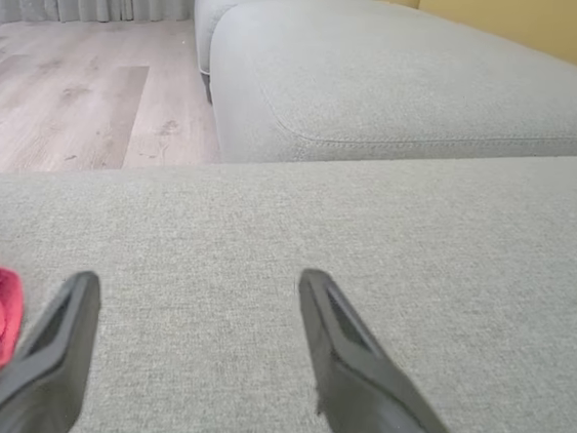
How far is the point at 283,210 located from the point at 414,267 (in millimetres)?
89

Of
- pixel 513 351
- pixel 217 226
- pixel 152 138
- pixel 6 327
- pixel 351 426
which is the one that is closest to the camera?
pixel 351 426

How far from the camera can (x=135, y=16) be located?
3383 millimetres

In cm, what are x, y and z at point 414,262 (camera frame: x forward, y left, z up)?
(27.6, -6.4, -2.4)

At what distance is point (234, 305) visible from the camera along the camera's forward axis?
0.234m

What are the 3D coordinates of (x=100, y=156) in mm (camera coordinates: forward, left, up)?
(1332, 514, 167)

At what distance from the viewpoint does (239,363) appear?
20.4cm

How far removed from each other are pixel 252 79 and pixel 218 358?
2.260 ft

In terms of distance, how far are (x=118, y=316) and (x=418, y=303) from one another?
14.0 cm

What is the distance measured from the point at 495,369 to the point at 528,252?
10.0 centimetres

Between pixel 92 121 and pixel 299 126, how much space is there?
116.0cm

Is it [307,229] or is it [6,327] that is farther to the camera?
[307,229]

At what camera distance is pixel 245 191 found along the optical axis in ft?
1.155

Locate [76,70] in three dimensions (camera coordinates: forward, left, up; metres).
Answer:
(2.121, 0.927, 0.648)

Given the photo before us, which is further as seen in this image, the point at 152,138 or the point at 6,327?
the point at 152,138

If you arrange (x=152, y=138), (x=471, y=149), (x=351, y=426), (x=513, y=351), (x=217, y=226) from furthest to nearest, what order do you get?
(x=152, y=138) → (x=471, y=149) → (x=217, y=226) → (x=513, y=351) → (x=351, y=426)

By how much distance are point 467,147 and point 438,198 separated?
28.9 cm

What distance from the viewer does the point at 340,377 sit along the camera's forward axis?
8.2cm

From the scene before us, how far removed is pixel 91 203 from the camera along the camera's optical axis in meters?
0.325

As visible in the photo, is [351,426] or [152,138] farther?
[152,138]

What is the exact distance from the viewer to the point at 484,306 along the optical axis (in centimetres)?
24.9

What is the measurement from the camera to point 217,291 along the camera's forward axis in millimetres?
242

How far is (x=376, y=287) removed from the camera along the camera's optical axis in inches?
10.00
